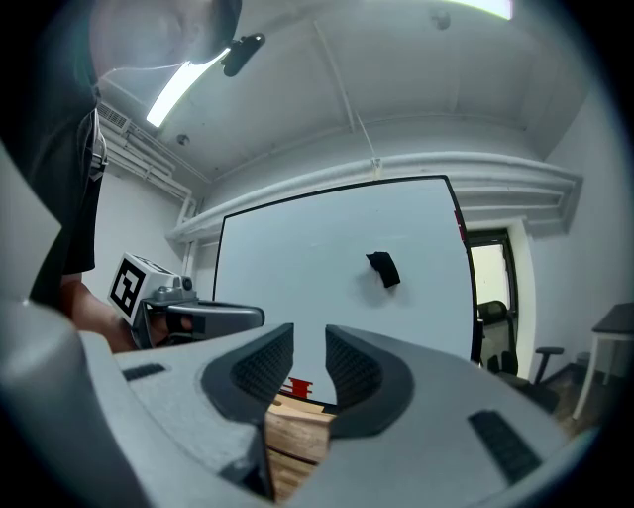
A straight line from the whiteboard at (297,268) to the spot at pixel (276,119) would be 188.7 centimeters long.
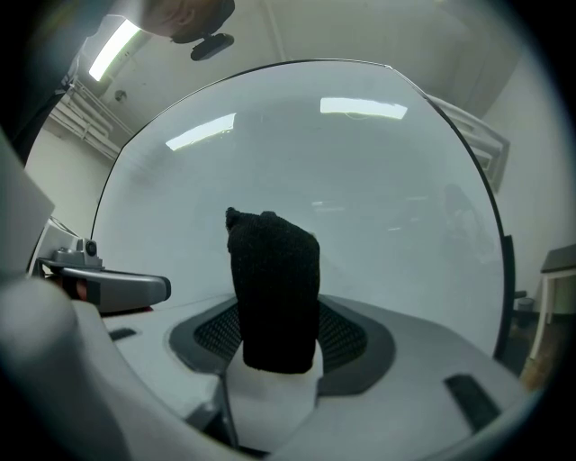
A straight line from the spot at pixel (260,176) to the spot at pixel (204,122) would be 22.2 centimeters long.
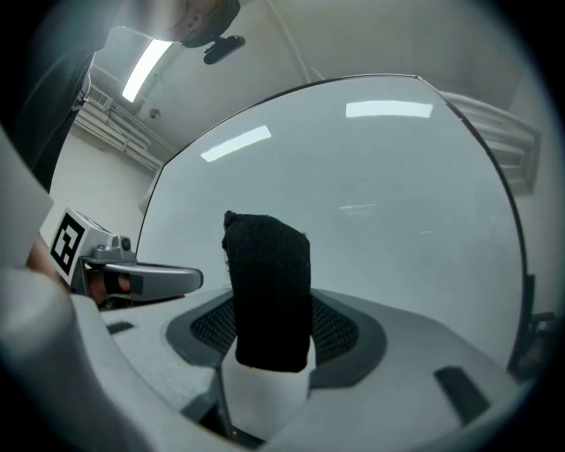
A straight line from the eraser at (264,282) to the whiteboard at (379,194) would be 18.7 centimeters long.
